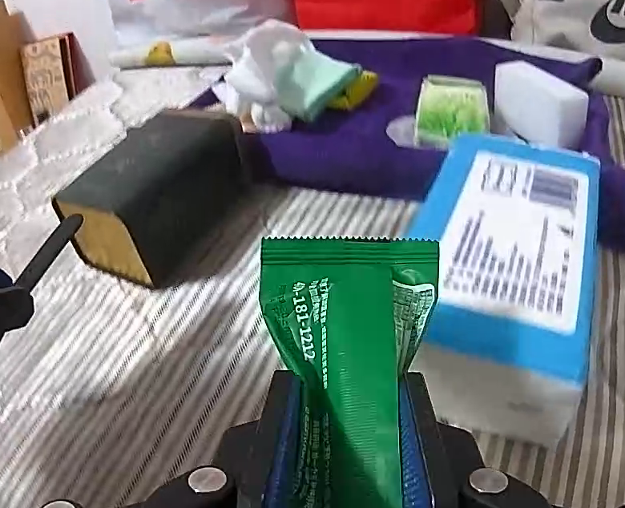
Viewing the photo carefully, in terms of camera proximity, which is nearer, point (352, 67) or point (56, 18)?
point (352, 67)

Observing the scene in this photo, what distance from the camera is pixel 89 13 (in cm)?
80.7

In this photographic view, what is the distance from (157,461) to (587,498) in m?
0.200

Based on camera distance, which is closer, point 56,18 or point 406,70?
point 406,70

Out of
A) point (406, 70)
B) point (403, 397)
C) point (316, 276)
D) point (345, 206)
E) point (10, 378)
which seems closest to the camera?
point (403, 397)

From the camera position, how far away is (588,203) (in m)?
0.218

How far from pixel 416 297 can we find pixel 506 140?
0.555 ft

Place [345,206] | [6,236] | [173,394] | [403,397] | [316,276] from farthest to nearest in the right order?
1. [6,236]
2. [345,206]
3. [173,394]
4. [316,276]
5. [403,397]

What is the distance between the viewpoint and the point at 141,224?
274mm

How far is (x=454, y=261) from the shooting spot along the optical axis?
20.0cm

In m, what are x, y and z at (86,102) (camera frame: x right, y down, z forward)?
(-0.297, -0.198, 0.578)

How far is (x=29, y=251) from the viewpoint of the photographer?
35.9cm

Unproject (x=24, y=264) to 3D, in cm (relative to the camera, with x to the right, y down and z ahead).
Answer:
(-23.2, 0.7, 34.9)

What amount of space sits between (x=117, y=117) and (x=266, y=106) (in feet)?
0.777

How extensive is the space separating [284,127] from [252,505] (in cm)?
36.1

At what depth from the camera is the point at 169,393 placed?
246 mm

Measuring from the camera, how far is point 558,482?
0.586 feet

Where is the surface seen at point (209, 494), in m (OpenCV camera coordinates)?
(-0.018, 0.040, 0.075)

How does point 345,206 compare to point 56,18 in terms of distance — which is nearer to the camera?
point 345,206

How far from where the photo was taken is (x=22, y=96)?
930 mm

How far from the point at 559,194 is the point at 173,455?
230 millimetres

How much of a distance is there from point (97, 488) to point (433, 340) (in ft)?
0.579

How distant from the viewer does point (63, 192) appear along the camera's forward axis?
0.292 m
